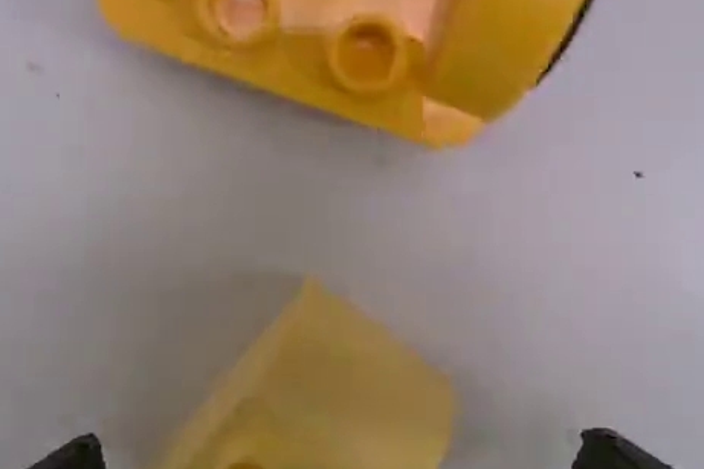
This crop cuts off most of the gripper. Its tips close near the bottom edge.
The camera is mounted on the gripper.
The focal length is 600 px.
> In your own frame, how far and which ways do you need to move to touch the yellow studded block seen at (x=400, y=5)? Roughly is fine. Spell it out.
one centimetre right / seven centimetres up / one centimetre forward
